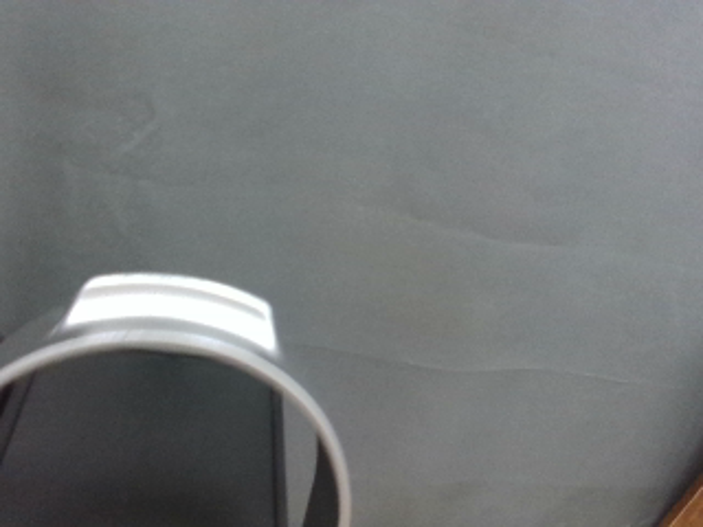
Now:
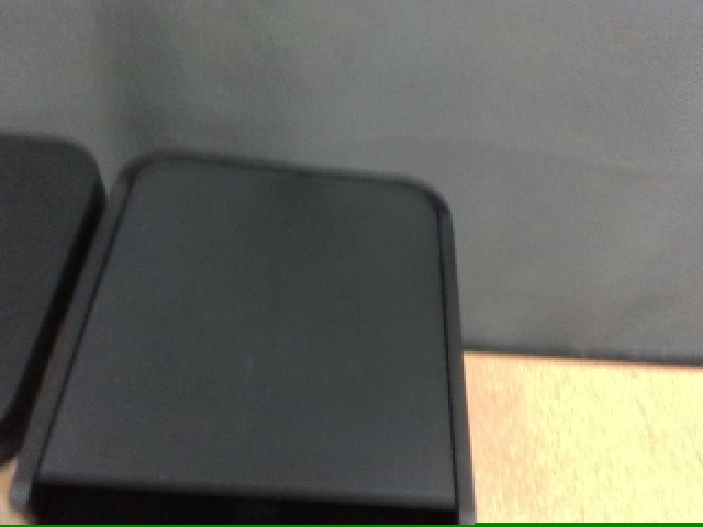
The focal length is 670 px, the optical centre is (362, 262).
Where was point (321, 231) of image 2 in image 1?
[183, 396]
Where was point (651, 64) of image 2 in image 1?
[434, 292]
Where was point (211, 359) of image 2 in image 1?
[94, 484]
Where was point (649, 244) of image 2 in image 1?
[452, 435]
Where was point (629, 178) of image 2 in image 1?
[429, 378]
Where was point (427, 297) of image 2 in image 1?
[260, 442]
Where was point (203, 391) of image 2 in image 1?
[86, 507]
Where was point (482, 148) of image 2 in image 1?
[314, 351]
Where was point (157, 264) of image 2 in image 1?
[53, 417]
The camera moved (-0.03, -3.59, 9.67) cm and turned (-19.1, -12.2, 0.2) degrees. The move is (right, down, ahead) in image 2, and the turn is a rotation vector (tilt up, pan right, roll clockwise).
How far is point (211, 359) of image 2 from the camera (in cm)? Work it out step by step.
In image 1: (94, 484)
Lens distortion: small
Without the rotation = (94, 484) rotated by (19.1, 12.2, -0.2) degrees = (259, 247)
Shift in y = 247 - 359 = -112 px
Pixels from centre = 247 - 262 = -15 px
Depth = (focal length * move down - pixels from centre * move ahead) / shift = (670 * (-3.59) - (-15) * 9.67) / (-112) = (-2405.3 - (-145.05)) / (-112) = -2260.25 / (-112) = 20.2 cm
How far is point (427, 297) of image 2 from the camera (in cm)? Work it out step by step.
In image 1: (260, 442)
Lens distortion: small
Without the rotation = (260, 442) rotated by (19.1, 12.2, -0.2) degrees = (406, 213)
Shift in y = 213 - 297 = -84 px
Pixels from centre = 213 - 262 = -49 px
Depth = (focal length * move down - pixels from centre * move ahead) / shift = (670 * (-3.59) - (-49) * 9.67) / (-84) = (-2405.3 - (-473.83)) / (-84) = -1931.47 / (-84) = 23.0 cm
